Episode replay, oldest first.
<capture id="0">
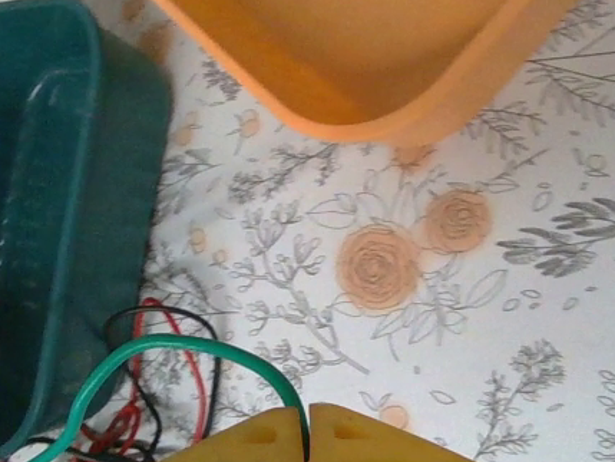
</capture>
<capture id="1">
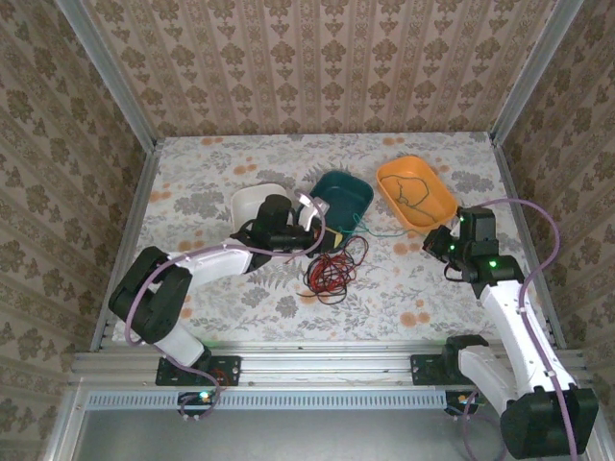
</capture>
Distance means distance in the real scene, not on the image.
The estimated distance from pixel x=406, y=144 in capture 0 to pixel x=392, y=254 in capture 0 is 5.1 cm.
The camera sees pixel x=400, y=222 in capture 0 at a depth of 24.8 cm.
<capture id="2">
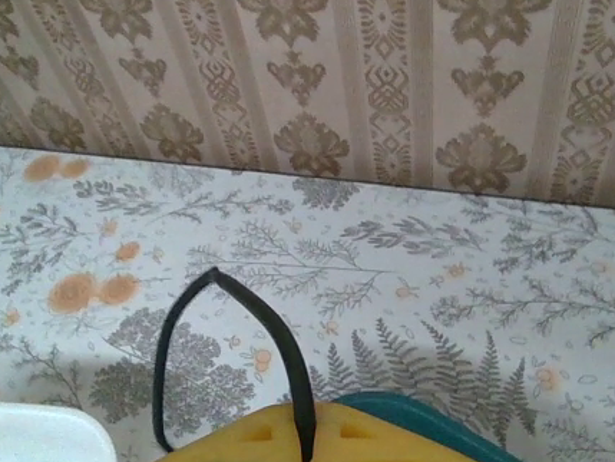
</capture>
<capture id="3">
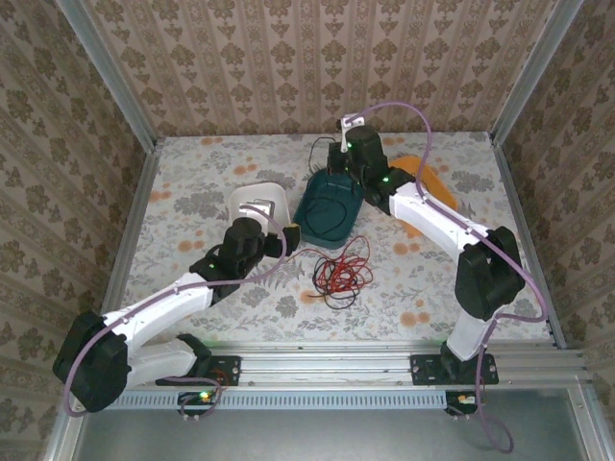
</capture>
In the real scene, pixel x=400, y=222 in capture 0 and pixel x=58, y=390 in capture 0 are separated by 18.4 cm, point to point.
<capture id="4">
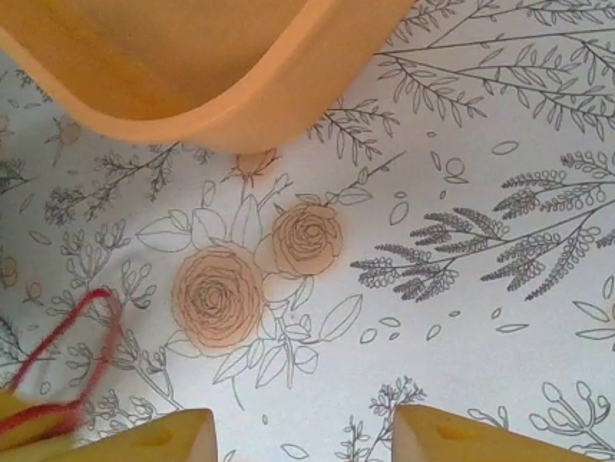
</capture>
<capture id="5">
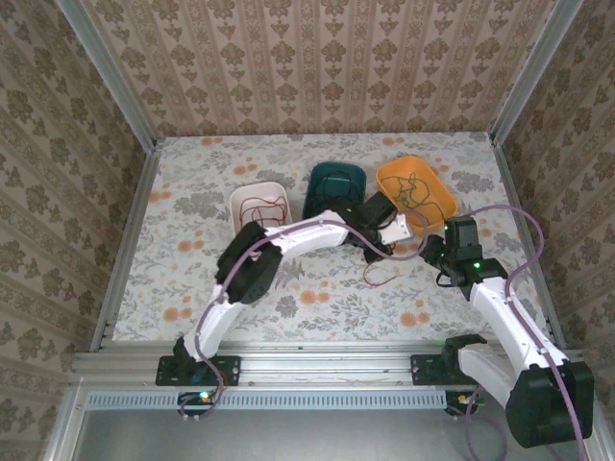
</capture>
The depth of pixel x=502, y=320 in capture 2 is 37.7 cm.
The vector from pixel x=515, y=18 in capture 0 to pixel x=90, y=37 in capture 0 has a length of 19.8 cm.
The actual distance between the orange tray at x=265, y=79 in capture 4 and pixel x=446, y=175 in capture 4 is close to 7.6 cm.
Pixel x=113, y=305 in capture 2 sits 44.1 cm from the camera.
